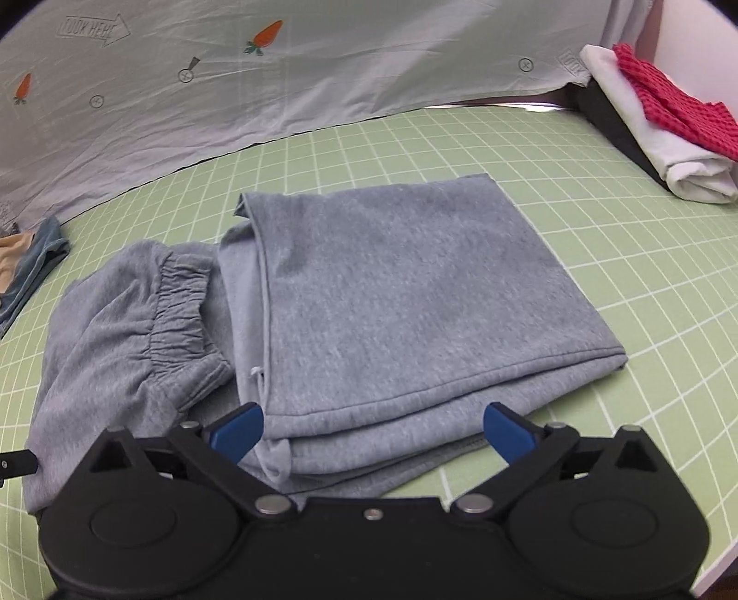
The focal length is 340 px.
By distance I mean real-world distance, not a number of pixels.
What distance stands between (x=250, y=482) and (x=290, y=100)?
579 millimetres

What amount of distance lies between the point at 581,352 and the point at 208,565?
0.221 meters

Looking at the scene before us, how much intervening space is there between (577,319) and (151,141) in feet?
2.216

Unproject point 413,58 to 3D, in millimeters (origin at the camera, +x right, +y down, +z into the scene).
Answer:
(59, -422, 430)

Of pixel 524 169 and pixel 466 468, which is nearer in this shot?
pixel 466 468

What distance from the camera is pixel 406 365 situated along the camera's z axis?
209 mm

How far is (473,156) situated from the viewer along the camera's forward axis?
15.45 inches

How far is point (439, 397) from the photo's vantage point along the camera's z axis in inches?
7.44

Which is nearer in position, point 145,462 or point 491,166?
point 145,462

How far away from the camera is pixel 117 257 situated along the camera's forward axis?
0.803 ft

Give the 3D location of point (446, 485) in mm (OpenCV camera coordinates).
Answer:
(39, 92, 178)

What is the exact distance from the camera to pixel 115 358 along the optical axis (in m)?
0.195

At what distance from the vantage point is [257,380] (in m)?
0.210

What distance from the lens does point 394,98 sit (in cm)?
47.9

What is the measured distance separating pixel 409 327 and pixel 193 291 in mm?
170

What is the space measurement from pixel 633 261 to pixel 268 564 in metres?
0.362

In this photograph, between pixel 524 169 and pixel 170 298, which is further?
pixel 524 169

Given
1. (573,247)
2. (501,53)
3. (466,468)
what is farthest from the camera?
(501,53)

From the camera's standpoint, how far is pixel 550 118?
0.486 metres

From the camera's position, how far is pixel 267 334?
0.754 ft

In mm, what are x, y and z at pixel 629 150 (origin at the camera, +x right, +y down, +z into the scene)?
(409, -280, 393)

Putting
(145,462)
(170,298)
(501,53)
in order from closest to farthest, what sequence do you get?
(145,462), (170,298), (501,53)

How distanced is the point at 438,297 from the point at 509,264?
0.229ft
